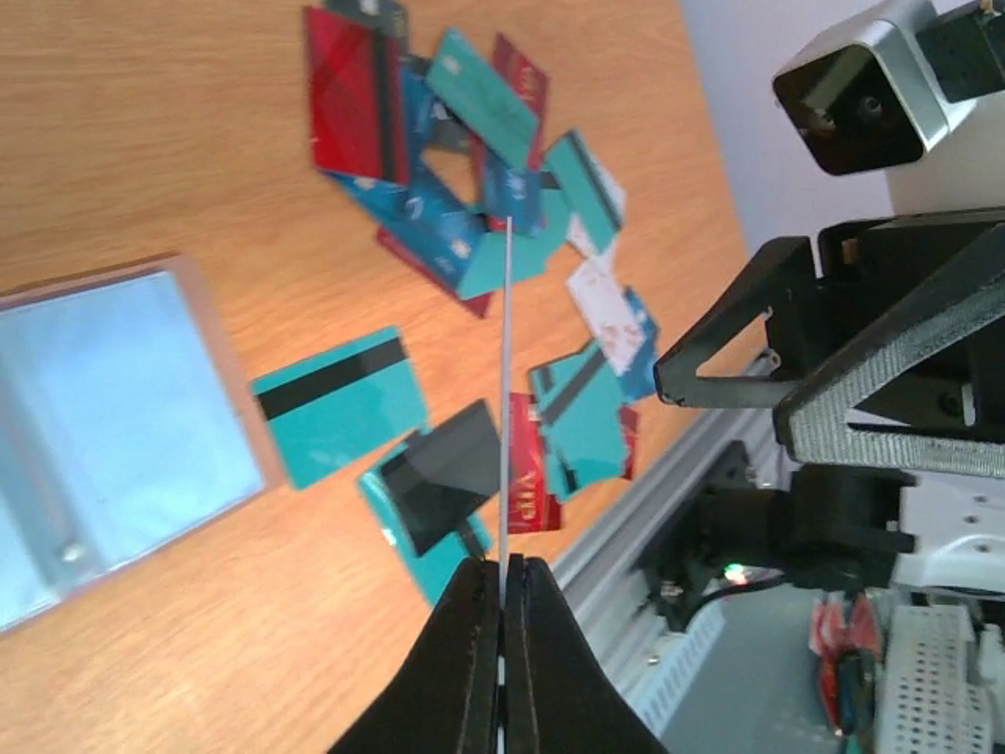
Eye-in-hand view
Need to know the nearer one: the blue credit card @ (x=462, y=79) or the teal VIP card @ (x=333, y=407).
the teal VIP card
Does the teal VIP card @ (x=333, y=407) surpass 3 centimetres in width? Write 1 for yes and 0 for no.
1
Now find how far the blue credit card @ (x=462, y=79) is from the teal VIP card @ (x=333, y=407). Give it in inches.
about 8.7 inches
